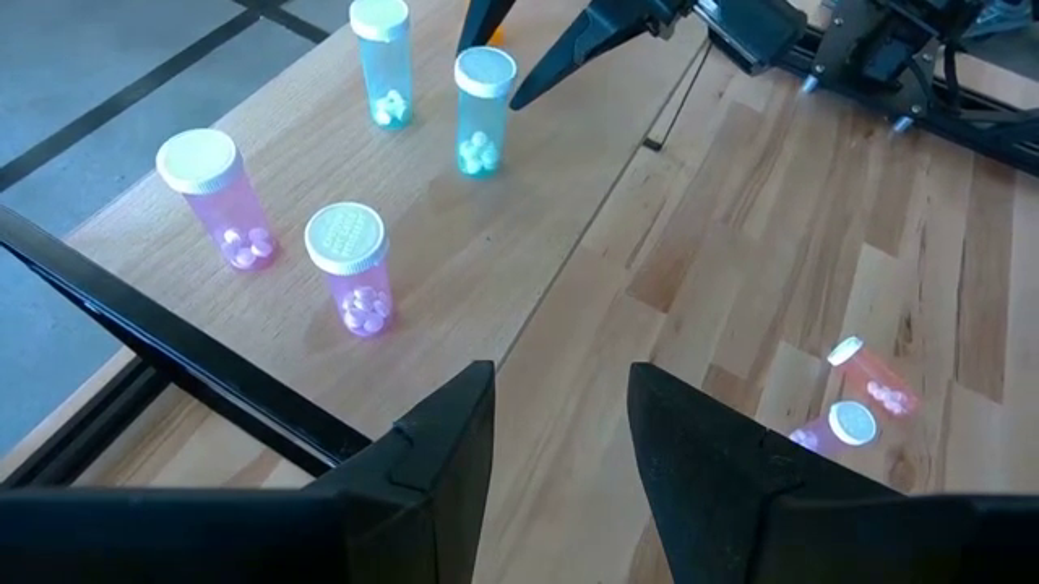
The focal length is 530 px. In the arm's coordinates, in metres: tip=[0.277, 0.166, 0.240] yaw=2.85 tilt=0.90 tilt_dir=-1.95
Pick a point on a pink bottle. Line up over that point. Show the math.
Pink bottle: at (200, 164)
Spot straight below the gripper: (498, 541)
Error right in the picture ≈ -0.119 m
Error up in the picture ≈ 0.094 m
Picture right, in the arm's axes = (cos(yaw), sin(yaw)) = (cos(2.85), sin(2.85)) = (-0.958, 0.287)
Picture up, in the arm's axes = (-sin(yaw), cos(yaw)) = (-0.287, -0.958)
Move = error right × picture right + error up × picture up = -0.119 × (-0.958, 0.287) + 0.094 × (-0.287, -0.958) = (0.087, -0.124) m
New position = tip + move = (0.277, 0.166) + (0.087, -0.124) = (0.364, 0.042) m
Length of the move = √(0.087² + (-0.124)²) = 0.151 m
Lined up before the move (within 0.02 m)? 0.151 ≥ 0.02, so no
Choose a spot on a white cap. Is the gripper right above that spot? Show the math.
White cap: at (344, 236)
Spot straight below the gripper: (498, 541)
Error right in the picture ≈ -0.065 m
Error up in the picture ≈ 0.067 m
Picture right, in the arm's axes = (cos(yaw), sin(yaw)) = (cos(2.85), sin(2.85)) = (-0.958, 0.287)
Picture up, in the arm's axes = (-sin(yaw), cos(yaw)) = (-0.287, -0.958)
Move = error right × picture right + error up × picture up = -0.065 × (-0.958, 0.287) + 0.067 × (-0.287, -0.958) = (0.043, -0.083) m
New position = tip + move = (0.277, 0.166) + (0.043, -0.083) = (0.320, 0.083) m
Length of the move = √(0.043² + (-0.083)²) = 0.093 m
Lined up (within 0.02 m)? 0.093 ≥ 0.02, so no
